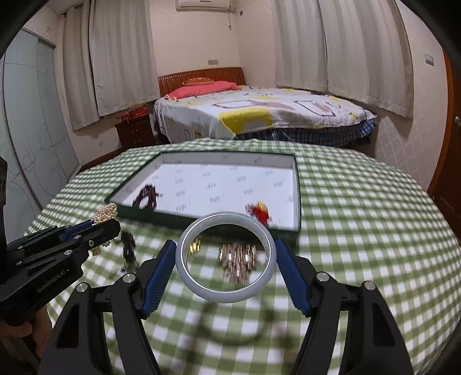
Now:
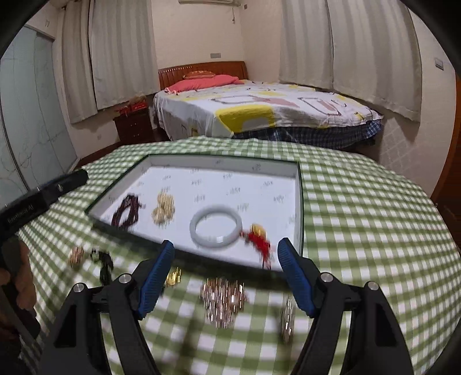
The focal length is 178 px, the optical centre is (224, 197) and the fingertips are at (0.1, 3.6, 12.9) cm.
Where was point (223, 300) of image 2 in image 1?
[239, 259]
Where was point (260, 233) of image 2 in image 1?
[264, 209]
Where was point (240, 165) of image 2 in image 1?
[244, 158]
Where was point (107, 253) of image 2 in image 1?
[129, 233]
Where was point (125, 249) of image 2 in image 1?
[146, 229]
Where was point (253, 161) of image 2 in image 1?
[256, 154]
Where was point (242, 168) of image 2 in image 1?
[245, 162]
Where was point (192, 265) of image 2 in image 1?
[209, 236]
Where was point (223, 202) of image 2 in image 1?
[231, 188]
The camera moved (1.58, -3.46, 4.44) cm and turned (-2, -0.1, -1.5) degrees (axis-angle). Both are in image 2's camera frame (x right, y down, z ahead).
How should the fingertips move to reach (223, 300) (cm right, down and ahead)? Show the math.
Match in image 1: (239, 259)
Lens distortion: too large to triangulate
Depth by eye ≈ 14.8 cm
Right of the camera ≈ -0.1 cm
Down from the camera ≈ 9.7 cm
Offset = (right, down, depth) - fingertips = (-0.1, 9.7, 14.8) - (0.1, 3.6, 12.9) = (-0.2, 6.1, 1.9) cm
Would the fingertips close on that exact spot? no
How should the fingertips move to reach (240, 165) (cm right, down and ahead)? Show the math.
Match in image 1: (244, 158)
Lens distortion: small
Without the rotation = (244, 158) rotated by (2, 0.1, 1.5) degrees = (246, 152)
Disparity in y = 152 - 165 = -13 px
Pixels from centre = 152 - 197 = -45 px
Depth = (focal length * move down - pixels from centre * move ahead) / disparity = (178 * (-3.46) - (-45) * 4.44) / (-13) = (-615.88 - (-199.8)) / (-13) = -416.08 / (-13) = 32.0 cm
Right of the camera ≈ 2.9 cm
Down from the camera ≈ -6.0 cm
Offset = (right, down, depth) - fingertips = (2.9, -6.0, 32.0) - (0.1, 3.6, 12.9) = (2.8, -9.6, 19.1) cm
Would the fingertips close on that exact spot? no
